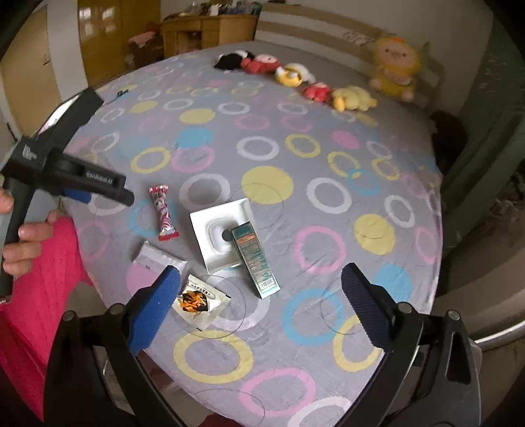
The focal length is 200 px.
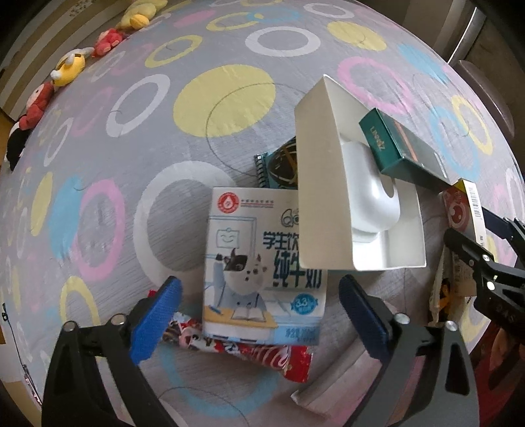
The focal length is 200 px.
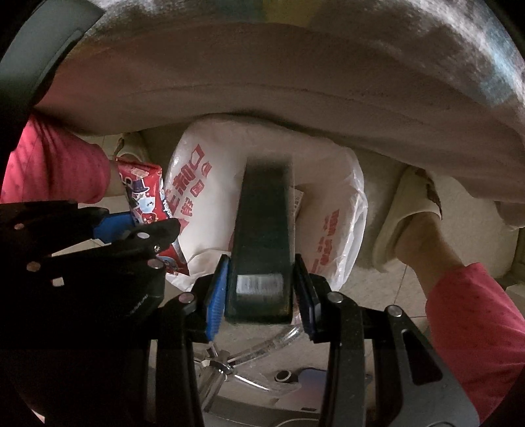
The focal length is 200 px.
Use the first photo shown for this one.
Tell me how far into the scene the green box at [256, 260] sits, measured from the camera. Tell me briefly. Roughly 0.301 metres.
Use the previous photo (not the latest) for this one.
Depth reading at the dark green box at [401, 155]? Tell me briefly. 0.079 metres from the camera.
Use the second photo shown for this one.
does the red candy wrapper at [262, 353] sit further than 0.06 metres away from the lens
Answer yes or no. yes
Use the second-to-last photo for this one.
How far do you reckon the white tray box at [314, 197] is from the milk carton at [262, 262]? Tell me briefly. Just about 0.041 metres.
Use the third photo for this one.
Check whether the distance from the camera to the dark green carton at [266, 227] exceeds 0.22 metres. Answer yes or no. no
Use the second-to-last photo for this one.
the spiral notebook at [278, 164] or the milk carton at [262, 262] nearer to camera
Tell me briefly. The milk carton is closer to the camera.
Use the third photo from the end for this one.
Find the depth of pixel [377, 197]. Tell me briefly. I'd estimate 0.461 metres.
